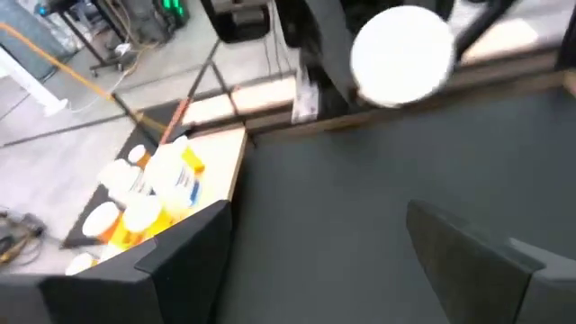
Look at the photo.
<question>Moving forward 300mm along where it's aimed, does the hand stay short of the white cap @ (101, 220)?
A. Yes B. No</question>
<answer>B</answer>
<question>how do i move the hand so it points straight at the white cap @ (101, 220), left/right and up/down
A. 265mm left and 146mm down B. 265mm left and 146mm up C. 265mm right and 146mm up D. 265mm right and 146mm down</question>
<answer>A</answer>
